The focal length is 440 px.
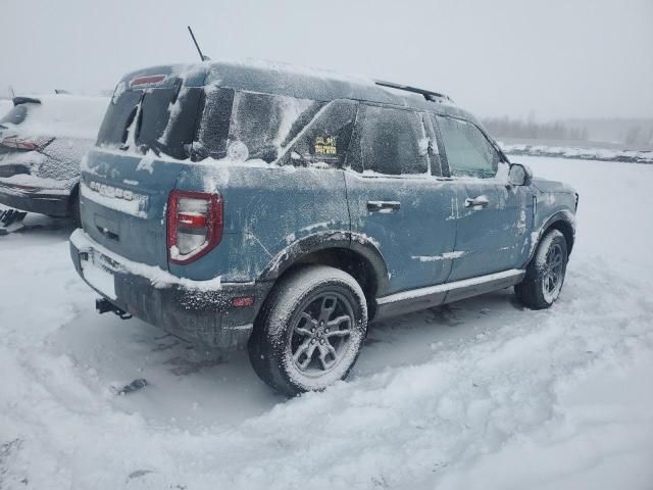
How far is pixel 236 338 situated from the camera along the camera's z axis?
2.44 meters

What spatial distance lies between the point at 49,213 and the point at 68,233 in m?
0.69

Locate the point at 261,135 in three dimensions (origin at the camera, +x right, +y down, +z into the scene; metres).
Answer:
(-0.36, -0.61, 2.45)

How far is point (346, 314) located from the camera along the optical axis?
2.89m

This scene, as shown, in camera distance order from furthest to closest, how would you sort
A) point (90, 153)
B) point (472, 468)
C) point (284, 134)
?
point (90, 153), point (284, 134), point (472, 468)

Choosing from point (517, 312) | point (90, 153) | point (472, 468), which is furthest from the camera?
point (517, 312)

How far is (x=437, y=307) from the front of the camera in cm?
452

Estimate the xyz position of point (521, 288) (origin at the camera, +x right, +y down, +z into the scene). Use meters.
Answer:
(2.00, 0.44, 4.54)

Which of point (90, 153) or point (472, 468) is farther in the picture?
point (90, 153)

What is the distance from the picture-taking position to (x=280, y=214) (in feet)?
7.96

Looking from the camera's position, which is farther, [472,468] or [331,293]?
[331,293]

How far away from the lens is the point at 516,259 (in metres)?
4.15

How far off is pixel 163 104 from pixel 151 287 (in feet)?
3.39

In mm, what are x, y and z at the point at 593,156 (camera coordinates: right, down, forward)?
(12325, -4077, 20500)

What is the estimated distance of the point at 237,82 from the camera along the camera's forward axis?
2393 mm

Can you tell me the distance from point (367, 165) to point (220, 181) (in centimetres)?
105

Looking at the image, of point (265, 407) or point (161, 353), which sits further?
point (161, 353)

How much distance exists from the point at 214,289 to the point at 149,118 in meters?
1.12

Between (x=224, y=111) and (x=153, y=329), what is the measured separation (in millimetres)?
2015

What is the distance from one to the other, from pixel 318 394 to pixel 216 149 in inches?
61.7

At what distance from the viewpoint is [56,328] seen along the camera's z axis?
339cm

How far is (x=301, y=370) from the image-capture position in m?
2.73

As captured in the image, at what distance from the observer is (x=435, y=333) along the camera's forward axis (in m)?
3.90
